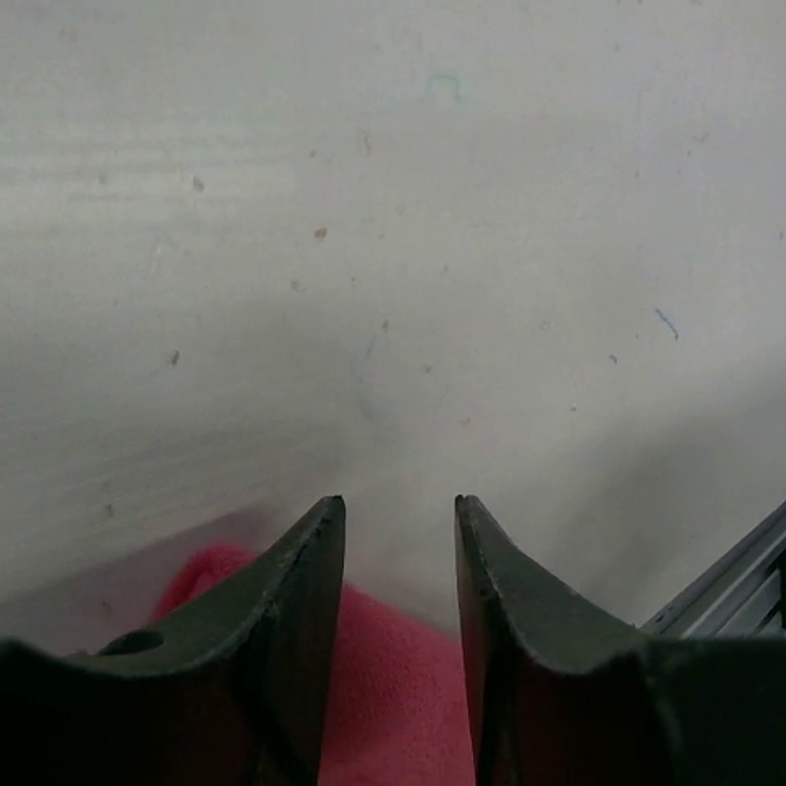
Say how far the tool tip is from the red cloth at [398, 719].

Straight-line range from the fingertips to the red cloth: 5.4 centimeters.

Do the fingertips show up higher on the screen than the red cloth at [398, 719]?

Yes.

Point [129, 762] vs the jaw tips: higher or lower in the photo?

Point [129, 762] is lower in the photo.

